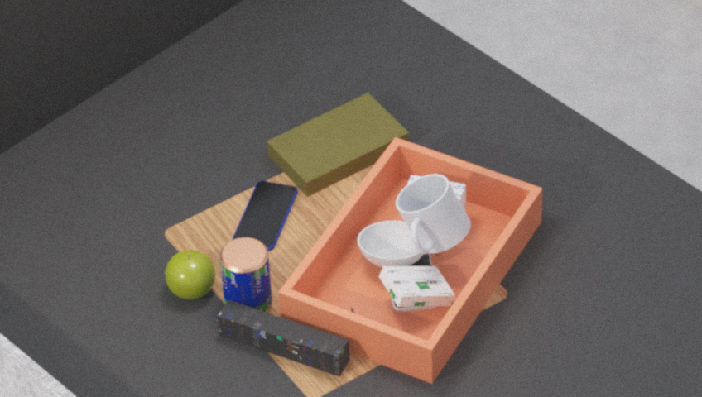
Operator: Guess how far the bowl at (x=388, y=244) is from the lens. Measure in m.
Robot: 3.98
Operator: Guess how far point (x=194, y=43) is from the lens. Measure in m.
Robot: 4.36
Operator: Guess how far the can at (x=246, y=273) is from the lens. Measure in m.
Robot: 3.83
Operator: Guess how far the box at (x=335, y=144) is from the lens. Measure in m.
Robot: 4.12
Operator: Guess how far point (x=435, y=277) is from the lens. Measure in m.
Robot: 3.90
Operator: Guess how far the mug at (x=433, y=214) is from the lens. Measure in m.
Robot: 3.85
Operator: Which is closer to where the photo was taken from, point (x=533, y=51) or point (x=367, y=103)?
Robot: point (x=367, y=103)
Operator: how far is the box at (x=335, y=144) from the mug at (x=433, y=214) in real life
Measure in m.
Robot: 0.33
